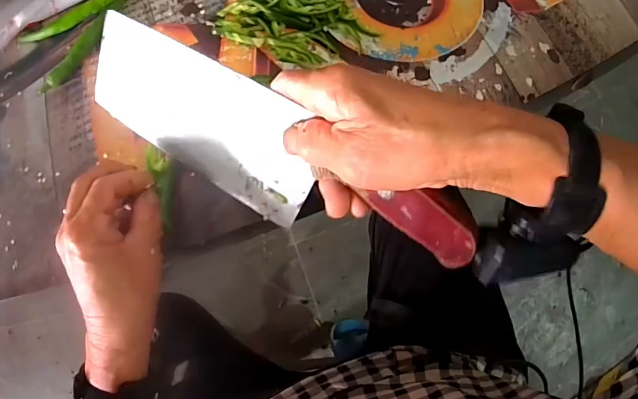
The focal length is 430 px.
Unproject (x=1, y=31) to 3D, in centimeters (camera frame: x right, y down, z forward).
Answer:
(-30.7, -16.3, 31.1)

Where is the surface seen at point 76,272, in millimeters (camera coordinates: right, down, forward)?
(-147, 50, 234)

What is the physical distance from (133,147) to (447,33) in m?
0.277

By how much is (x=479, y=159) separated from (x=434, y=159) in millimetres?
22

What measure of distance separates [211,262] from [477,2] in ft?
2.900

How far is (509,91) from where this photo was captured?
1.019 feet

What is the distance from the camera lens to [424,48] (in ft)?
1.057

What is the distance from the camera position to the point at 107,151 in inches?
12.56

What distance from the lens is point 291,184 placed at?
26.6cm

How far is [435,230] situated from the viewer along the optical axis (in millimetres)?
241

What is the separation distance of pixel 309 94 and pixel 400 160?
0.059 m

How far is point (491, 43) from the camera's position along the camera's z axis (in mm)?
319

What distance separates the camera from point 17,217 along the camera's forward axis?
30.9 cm

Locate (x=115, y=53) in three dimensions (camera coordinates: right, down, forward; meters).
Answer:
(-0.141, -0.103, 0.263)

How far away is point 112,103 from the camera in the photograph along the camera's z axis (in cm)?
28.7

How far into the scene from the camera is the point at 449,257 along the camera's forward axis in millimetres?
246
